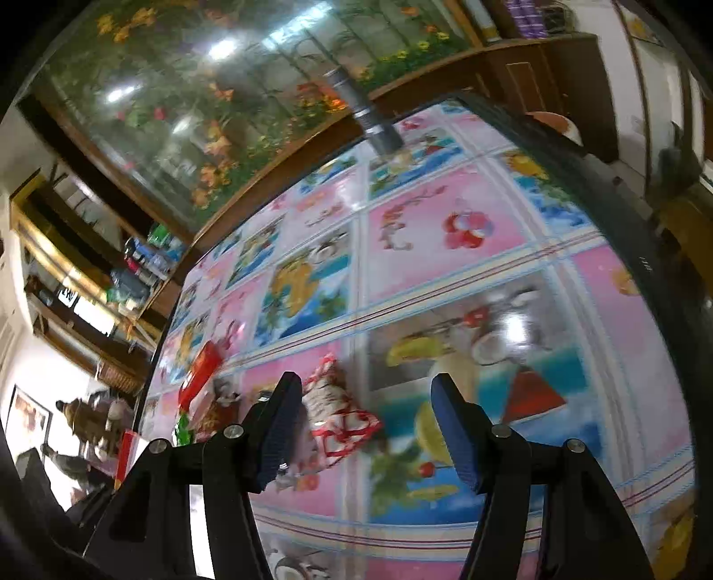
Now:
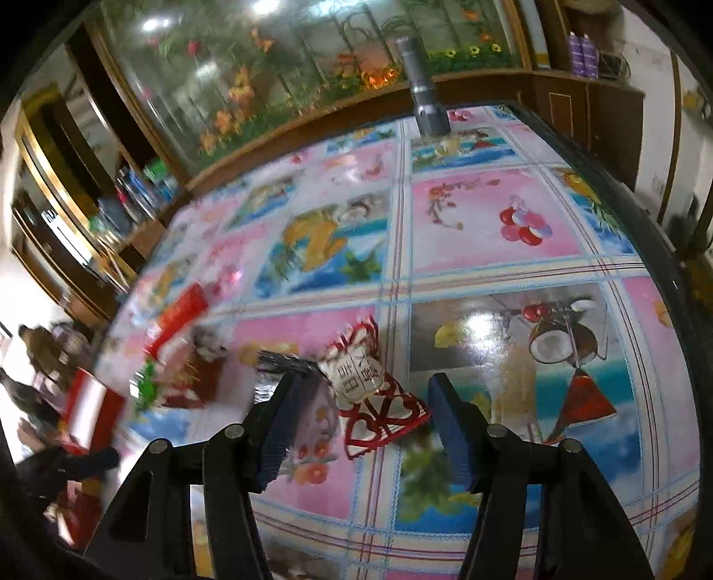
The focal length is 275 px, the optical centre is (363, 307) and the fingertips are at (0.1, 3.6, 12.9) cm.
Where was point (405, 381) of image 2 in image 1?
[367, 399]
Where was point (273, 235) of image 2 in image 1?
[264, 286]
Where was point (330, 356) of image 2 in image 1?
[305, 389]
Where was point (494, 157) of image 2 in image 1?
[441, 161]
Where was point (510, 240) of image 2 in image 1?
[454, 248]
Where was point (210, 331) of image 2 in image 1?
[226, 381]
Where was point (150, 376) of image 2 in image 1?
[186, 427]
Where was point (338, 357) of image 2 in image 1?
[312, 388]
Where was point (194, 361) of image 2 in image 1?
[215, 408]
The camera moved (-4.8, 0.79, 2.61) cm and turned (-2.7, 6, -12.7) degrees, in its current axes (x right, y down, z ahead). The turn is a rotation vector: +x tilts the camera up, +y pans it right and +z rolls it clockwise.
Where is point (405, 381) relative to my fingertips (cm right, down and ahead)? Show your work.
Same point in image 1: (367, 399)
Lens distortion: small
Corrected for the turn = (367, 399) rotated by (2.7, -6, 12.7) degrees = (320, 381)
Disparity in x = 320 - 405 = -85 px
Pixels from centre = 320 - 363 = -43 px
Depth = (focal length · move right - pixels from centre · move ahead) / disparity = (275 · (-4.8) - (-43) · 2.61) / (-85) = (-1320 - (-112.23)) / (-85) = -1207.77 / (-85) = 14.2 cm
Right of the camera ≈ 2.2 cm
Down from the camera ≈ 4.0 cm
From the fingertips = (right, down, depth) - fingertips = (2.2, 4.0, 14.2) - (0.1, 3.6, 12.9) = (2.1, 0.4, 1.3) cm
Is that point where the fingertips would close? maybe
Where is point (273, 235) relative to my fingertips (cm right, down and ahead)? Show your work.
Same point in image 1: (264, 286)
Lens distortion: small
Corrected for the turn = (264, 286) rotated by (2.7, -6, 12.7) degrees = (239, 246)
Disparity in x = 239 - 273 = -34 px
Pixels from centre = 239 - 363 = -124 px
Depth = (focal length · move right - pixels from centre · move ahead) / disparity = (275 · (-4.8) - (-124) · 2.61) / (-34) = (-1320 - (-323.64)) / (-34) = -996.36 / (-34) = 29.3 cm
Right of the camera ≈ -10.3 cm
Down from the camera ≈ -8.2 cm
From the fingertips = (right, down, depth) - fingertips = (-10.3, -8.2, 29.3) - (0.1, 3.6, 12.9) = (-10.4, -11.8, 16.4) cm
Is that point where the fingertips would close? no
